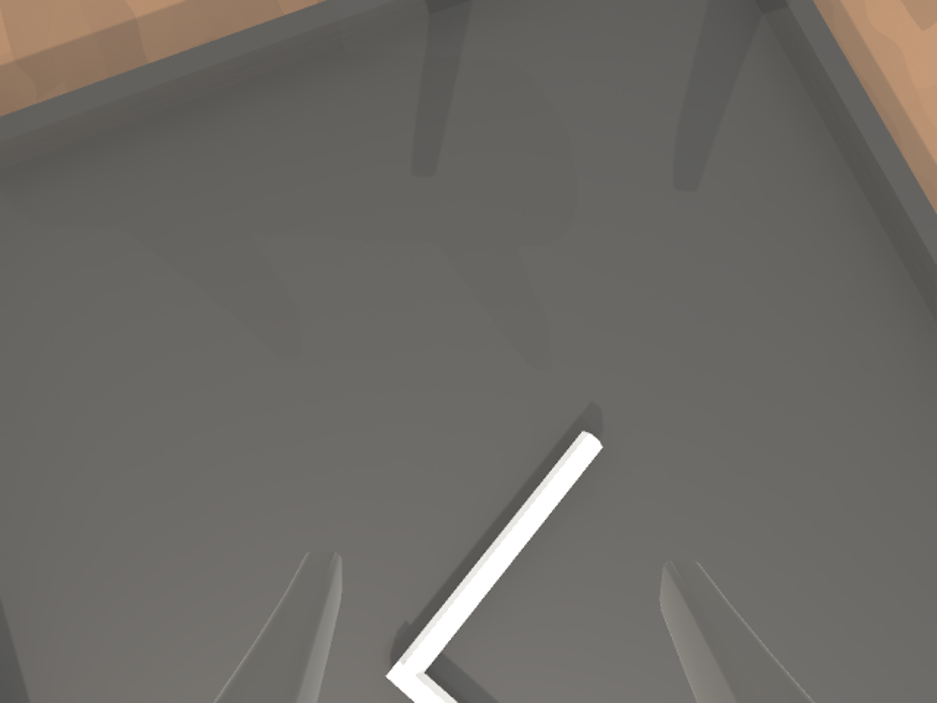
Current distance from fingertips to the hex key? 2.1 in
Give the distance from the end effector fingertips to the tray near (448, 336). 3.3 in
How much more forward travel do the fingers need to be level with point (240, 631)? 1.8 in
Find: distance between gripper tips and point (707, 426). 3.5 in
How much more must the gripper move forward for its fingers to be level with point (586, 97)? 4.4 in
